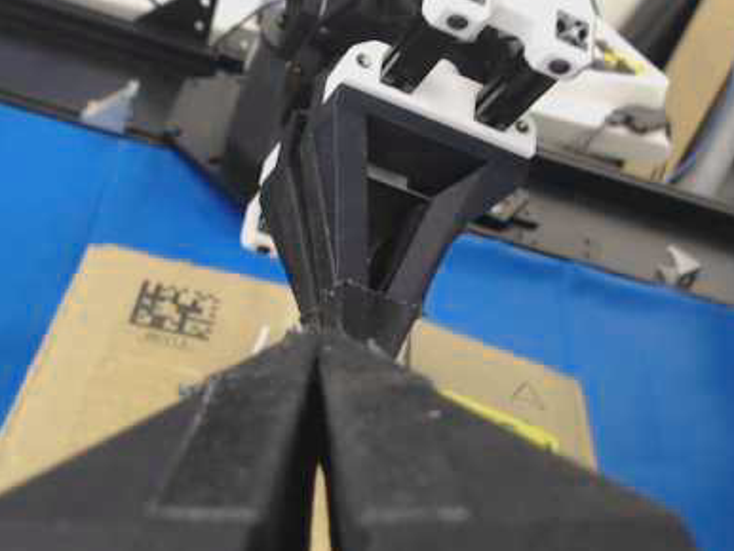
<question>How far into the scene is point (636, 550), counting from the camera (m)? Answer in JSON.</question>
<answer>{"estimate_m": 0.075}</answer>
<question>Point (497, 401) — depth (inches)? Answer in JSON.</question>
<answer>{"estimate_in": 18.6}</answer>
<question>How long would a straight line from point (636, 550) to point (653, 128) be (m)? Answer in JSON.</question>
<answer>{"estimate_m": 1.207}</answer>
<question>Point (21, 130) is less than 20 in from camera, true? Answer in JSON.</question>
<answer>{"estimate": false}</answer>
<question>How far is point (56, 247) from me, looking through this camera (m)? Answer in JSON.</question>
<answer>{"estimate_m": 0.659}</answer>
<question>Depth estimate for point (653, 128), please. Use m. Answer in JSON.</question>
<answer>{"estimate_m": 1.240}</answer>
